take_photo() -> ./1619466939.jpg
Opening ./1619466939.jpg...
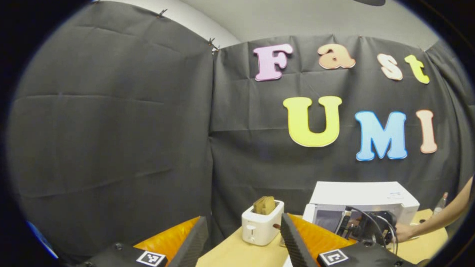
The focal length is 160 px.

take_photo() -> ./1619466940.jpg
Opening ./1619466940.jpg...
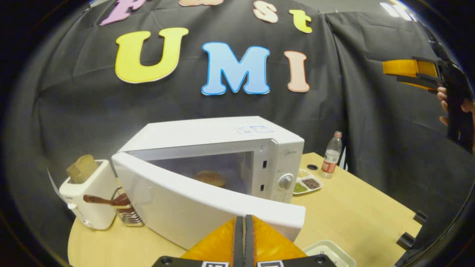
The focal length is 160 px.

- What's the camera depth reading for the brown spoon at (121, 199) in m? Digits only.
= 0.319
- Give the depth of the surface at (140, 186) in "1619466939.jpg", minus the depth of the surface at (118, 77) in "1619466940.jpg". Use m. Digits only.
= 0.090
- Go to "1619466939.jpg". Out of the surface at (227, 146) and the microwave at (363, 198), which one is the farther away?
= surface at (227, 146)
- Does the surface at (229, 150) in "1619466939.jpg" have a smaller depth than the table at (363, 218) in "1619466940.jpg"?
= no
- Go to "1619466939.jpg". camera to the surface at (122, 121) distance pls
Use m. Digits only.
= 0.580
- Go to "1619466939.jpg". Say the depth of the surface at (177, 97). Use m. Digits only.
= 0.860
